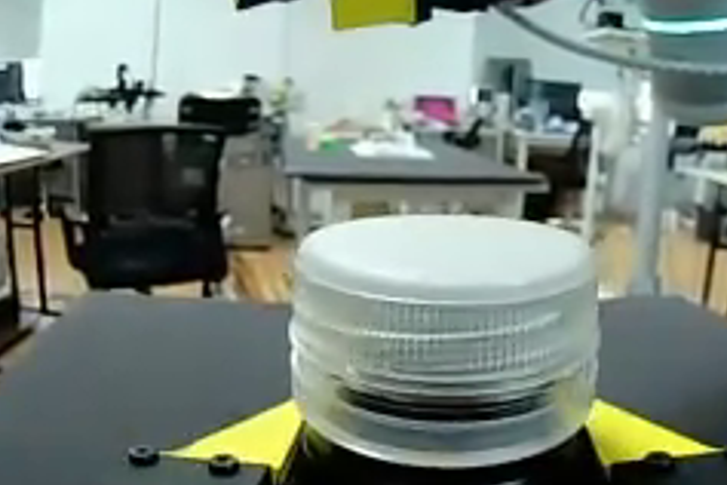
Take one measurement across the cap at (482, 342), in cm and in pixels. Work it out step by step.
Physical size ≈ 4.5 cm
Edge pixels: (289, 342), (599, 342)
Size in pixels = 599 - 289 = 310 px
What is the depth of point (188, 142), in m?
1.788
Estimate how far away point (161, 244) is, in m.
1.682
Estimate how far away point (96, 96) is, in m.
3.041
